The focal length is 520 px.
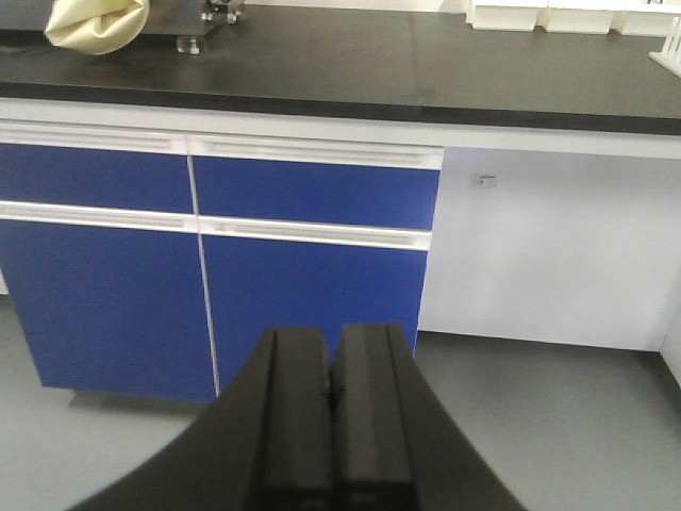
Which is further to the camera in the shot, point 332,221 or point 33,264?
point 33,264

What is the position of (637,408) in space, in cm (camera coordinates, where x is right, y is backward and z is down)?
(71.3, -123.4, 41.0)

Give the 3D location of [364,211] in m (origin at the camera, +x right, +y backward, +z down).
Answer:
(0.054, -0.835, -0.033)

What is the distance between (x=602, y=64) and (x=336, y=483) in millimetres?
1032

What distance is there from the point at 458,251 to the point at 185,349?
0.658 meters

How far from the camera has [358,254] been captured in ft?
2.884

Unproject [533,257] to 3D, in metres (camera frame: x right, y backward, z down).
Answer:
(0.477, -1.243, 0.059)

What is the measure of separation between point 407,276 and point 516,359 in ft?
2.064

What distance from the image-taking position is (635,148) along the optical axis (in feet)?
2.376

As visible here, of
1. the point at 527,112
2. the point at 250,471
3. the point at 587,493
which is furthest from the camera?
the point at 587,493

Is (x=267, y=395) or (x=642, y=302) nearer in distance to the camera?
(x=267, y=395)

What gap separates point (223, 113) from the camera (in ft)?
2.515

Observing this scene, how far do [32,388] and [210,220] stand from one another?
725 millimetres

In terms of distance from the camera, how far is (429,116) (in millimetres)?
731

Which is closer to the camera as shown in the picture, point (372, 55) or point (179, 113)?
point (179, 113)

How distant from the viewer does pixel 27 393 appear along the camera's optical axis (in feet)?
4.018

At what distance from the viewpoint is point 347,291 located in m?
0.920

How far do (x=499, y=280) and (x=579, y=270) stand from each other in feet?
0.588

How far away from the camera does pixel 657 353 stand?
1376mm

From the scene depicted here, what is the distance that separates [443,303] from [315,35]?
0.721 m

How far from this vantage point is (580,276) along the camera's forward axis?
4.120 ft

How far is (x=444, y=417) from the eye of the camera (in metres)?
0.081

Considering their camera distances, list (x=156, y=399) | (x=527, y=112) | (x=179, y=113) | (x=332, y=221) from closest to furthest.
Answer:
(x=527, y=112), (x=179, y=113), (x=332, y=221), (x=156, y=399)
